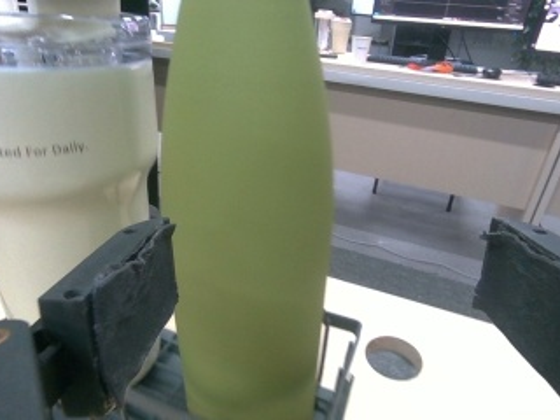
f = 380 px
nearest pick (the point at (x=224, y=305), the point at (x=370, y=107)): point at (x=224, y=305)
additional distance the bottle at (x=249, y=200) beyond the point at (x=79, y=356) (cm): 6.2
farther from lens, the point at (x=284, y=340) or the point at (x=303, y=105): point at (x=284, y=340)
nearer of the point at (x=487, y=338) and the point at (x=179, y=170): point at (x=179, y=170)
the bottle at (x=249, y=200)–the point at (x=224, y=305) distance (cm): 4.4
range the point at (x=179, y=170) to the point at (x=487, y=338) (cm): 34.8
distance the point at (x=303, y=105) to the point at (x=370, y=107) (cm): 138.6
